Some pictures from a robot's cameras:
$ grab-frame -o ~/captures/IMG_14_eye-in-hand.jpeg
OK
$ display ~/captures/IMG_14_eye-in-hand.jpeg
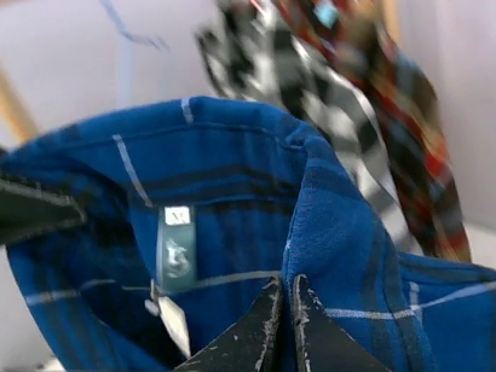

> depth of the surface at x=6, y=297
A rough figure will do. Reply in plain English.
The camera is separated from the surface at x=6, y=297 by 871 mm.
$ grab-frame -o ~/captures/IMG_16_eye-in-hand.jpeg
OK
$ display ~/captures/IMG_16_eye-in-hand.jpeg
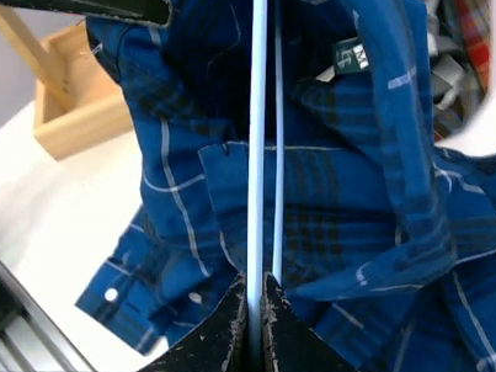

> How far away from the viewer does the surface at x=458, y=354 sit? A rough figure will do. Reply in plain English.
The image puts the surface at x=458, y=354 at a depth of 342 mm.
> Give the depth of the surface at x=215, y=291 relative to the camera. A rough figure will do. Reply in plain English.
In camera coordinates, the surface at x=215, y=291 has a depth of 385 mm.
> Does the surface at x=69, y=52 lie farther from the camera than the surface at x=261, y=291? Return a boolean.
True
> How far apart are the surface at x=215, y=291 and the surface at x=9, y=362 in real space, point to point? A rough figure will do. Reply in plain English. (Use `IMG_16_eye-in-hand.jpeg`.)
Straight-line distance, the surface at x=215, y=291 to the surface at x=9, y=362: 258 mm.
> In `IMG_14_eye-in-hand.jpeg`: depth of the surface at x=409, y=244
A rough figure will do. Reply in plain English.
Looking through the camera, the surface at x=409, y=244 is about 576 mm away.
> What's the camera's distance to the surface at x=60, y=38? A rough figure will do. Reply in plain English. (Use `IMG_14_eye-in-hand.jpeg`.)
The camera sees the surface at x=60, y=38 at a depth of 840 mm.
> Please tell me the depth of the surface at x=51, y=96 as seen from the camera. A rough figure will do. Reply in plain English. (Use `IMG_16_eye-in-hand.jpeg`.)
The range from the camera to the surface at x=51, y=96 is 701 mm.
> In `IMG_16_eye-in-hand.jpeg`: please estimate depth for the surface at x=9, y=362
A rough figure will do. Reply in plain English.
The camera sees the surface at x=9, y=362 at a depth of 486 mm.
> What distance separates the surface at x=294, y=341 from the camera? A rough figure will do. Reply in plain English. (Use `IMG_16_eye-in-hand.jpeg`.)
Looking through the camera, the surface at x=294, y=341 is about 91 mm away.
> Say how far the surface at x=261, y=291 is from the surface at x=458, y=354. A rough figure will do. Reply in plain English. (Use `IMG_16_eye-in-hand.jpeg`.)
distance from the surface at x=261, y=291 to the surface at x=458, y=354 is roughly 282 mm
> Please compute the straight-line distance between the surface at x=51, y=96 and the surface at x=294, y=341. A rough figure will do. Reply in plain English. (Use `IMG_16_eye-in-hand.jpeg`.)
The segment joining the surface at x=51, y=96 and the surface at x=294, y=341 has a length of 692 mm.
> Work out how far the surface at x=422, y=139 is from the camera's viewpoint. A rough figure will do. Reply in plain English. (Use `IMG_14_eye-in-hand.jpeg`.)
Relative to the camera, the surface at x=422, y=139 sits at a depth of 561 mm.
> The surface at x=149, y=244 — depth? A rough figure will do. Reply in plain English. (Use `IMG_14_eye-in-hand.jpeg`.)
Looking through the camera, the surface at x=149, y=244 is about 201 mm away.
